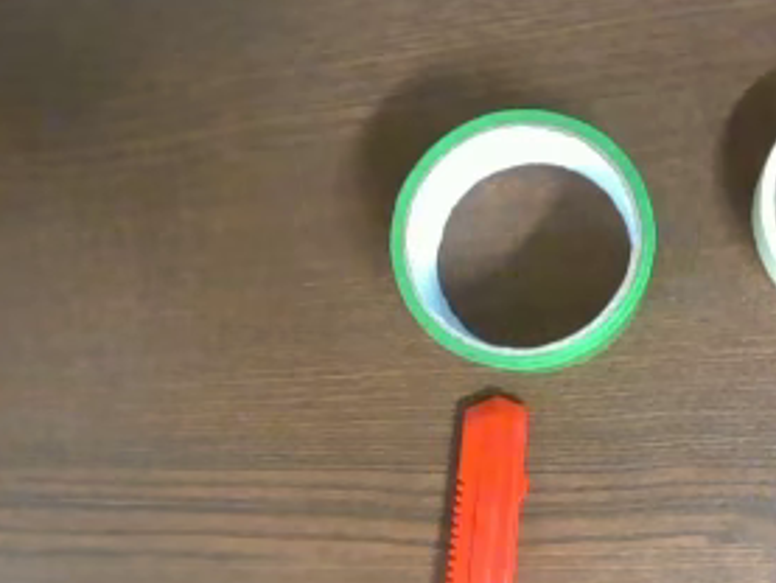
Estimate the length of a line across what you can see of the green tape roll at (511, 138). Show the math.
Actual size ≈ 8.9 cm
Edges: (523, 110), (523, 371)
Size in the image = 371 − 110 = 261 px
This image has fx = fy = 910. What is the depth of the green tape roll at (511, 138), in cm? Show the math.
Depth = focal length × actual size ÷ size in the image = 910 × 8.9 ÷ 261 = 31.0 cm
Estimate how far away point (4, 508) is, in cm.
40.7
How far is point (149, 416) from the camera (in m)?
0.394
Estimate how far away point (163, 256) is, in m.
0.402
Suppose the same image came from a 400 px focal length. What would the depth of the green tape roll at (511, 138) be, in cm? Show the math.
Depth = focal length × actual size ÷ size in the image = 400 × 8.9 ÷ 261 = 13.6 cm
